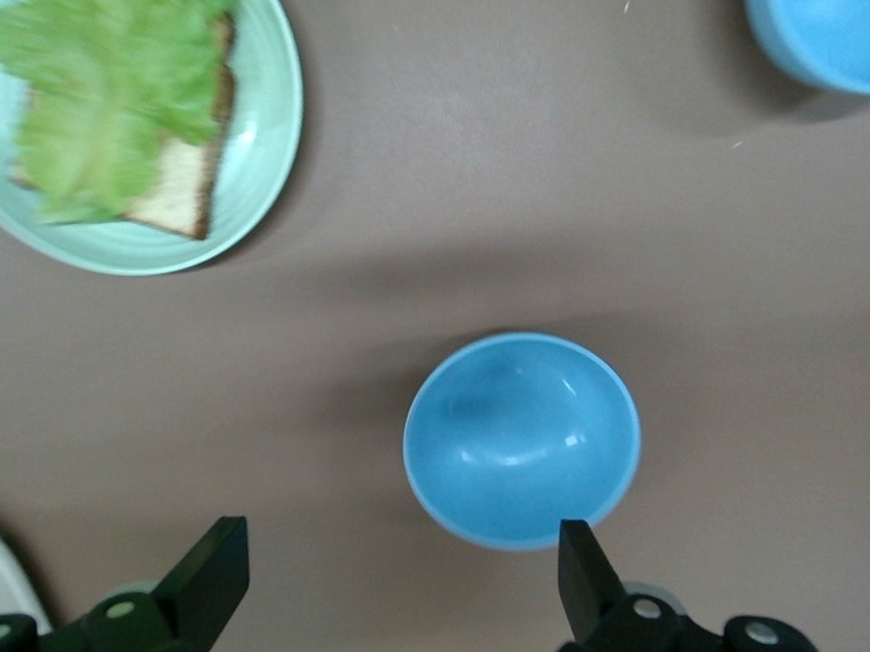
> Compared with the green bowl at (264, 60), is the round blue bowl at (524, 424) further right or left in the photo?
right
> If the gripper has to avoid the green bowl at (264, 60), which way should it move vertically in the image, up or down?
down
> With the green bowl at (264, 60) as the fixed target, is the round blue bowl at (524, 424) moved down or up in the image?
up
